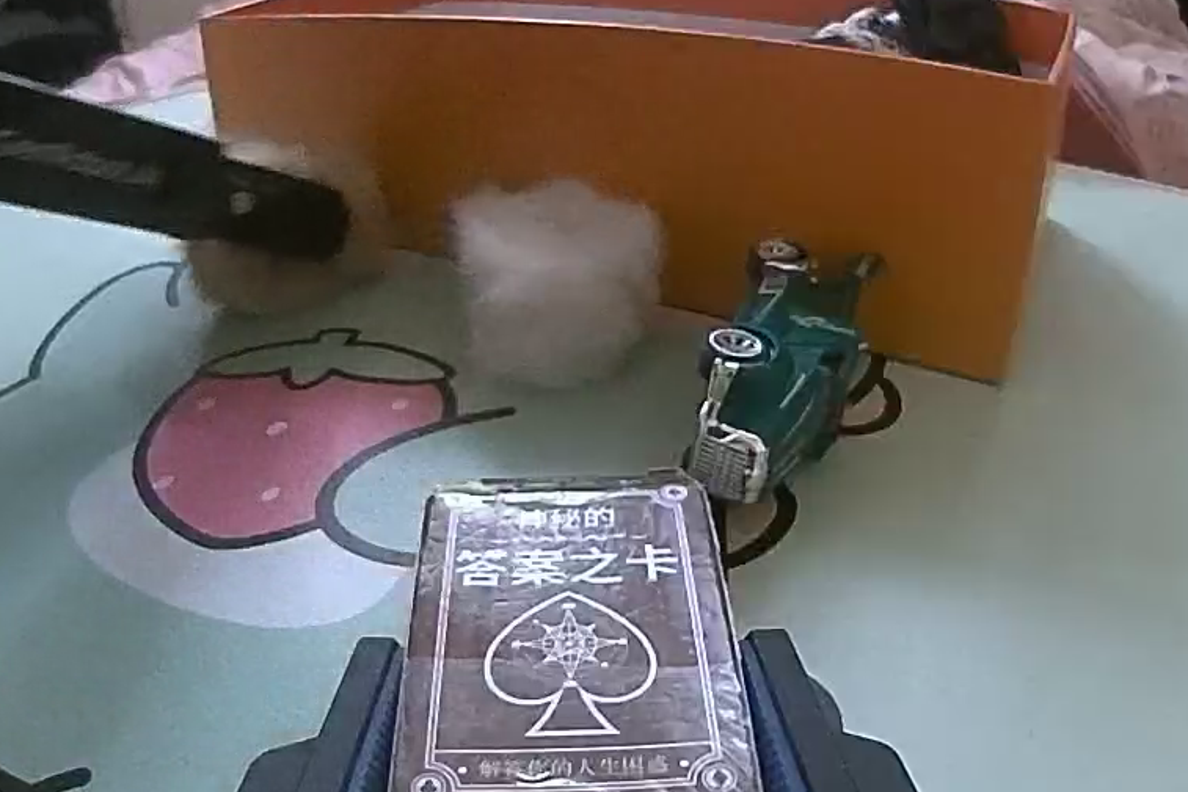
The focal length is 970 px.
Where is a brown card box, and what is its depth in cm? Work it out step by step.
Pixel: (573, 733)
Endpoints: (403, 698), (739, 678)
Span in pixels = sqrt((739 - 403)**2 + (698 - 678)**2) = 337 px
Real span ~ 4.0 cm
Distance from the camera = focal length * real span / span in pixels = 970 * 4.0 / 337 = 11.5 cm
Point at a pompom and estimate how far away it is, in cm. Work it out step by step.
Pixel: (556, 265)
Endpoints: (467, 294), (658, 273)
Span in pixels = sqrt((658 - 467)**2 + (294 - 273)**2) = 192 px
Real span ~ 4.2 cm
Distance from the camera = focal length * real span / span in pixels = 970 * 4.2 / 192 = 21.2 cm
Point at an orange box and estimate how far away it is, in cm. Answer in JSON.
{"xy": [661, 82], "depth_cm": 20.6}
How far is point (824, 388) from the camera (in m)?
0.171
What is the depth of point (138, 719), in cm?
13.5
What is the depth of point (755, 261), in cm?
20.0
